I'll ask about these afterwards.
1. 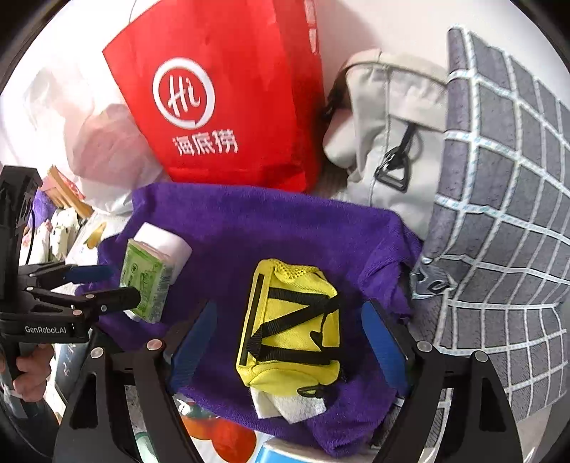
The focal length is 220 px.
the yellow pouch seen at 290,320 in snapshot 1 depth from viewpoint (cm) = 15.1
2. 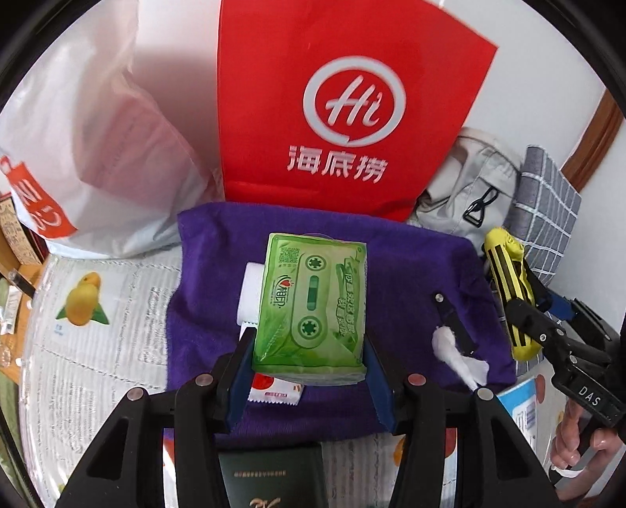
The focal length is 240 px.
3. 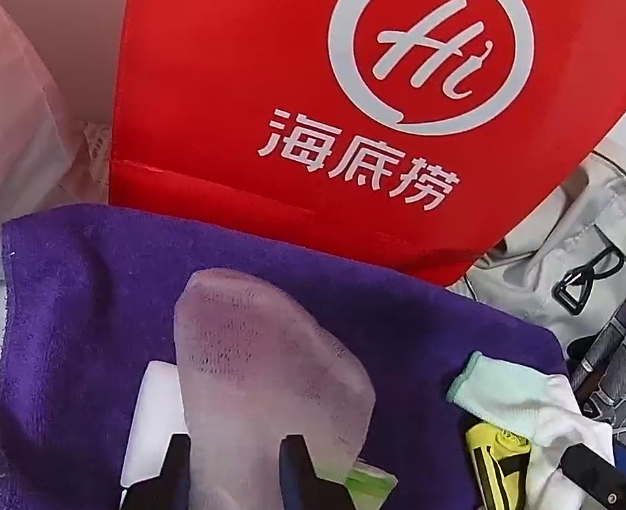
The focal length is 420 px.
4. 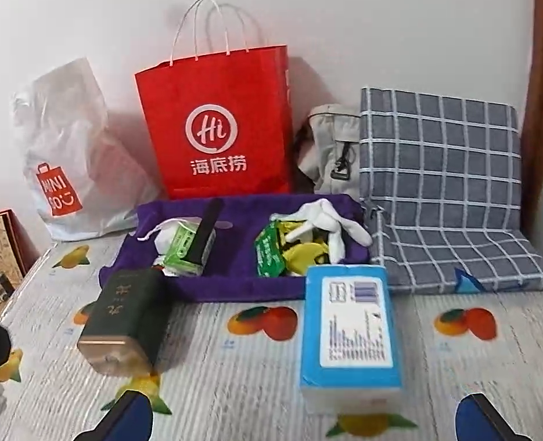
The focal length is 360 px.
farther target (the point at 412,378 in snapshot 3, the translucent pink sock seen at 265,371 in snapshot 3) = point at 412,378 in snapshot 3
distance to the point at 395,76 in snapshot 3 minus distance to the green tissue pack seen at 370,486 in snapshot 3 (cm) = 2.3
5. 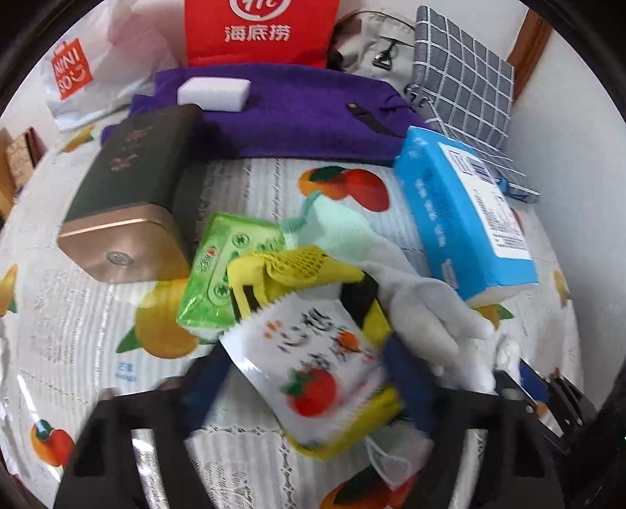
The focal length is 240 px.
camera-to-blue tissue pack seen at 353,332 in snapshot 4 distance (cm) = 31.1
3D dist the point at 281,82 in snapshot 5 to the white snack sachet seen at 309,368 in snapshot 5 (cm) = 36.6
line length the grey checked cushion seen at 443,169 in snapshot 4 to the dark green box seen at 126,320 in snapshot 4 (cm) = 47.0
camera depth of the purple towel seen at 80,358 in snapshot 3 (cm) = 14.0
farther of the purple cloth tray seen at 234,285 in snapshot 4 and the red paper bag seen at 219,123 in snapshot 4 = red paper bag
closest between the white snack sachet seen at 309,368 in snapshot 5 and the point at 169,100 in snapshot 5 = white snack sachet seen at 309,368 in snapshot 5
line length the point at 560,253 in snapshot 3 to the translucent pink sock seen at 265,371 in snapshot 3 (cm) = 25.0
